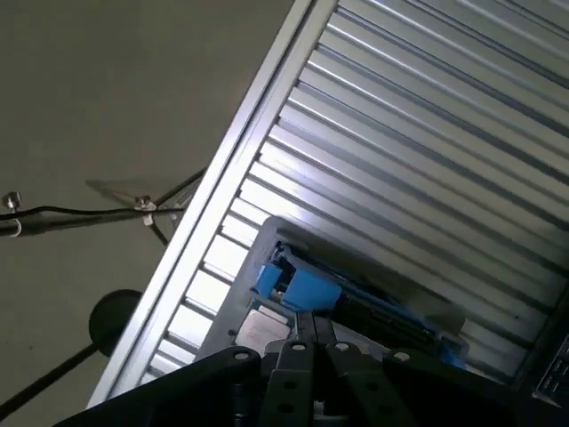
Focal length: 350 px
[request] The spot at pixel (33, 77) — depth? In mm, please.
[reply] Close to 1171mm.
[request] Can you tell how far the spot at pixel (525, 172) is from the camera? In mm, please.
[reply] It's about 340mm away.
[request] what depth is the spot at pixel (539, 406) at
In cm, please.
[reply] The depth is 7.9cm.
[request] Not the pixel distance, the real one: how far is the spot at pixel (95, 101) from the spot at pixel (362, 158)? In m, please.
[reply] It's about 1.132m.
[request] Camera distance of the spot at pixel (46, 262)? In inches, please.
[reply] Estimated at 46.7in.
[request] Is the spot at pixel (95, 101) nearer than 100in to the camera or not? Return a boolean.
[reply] true
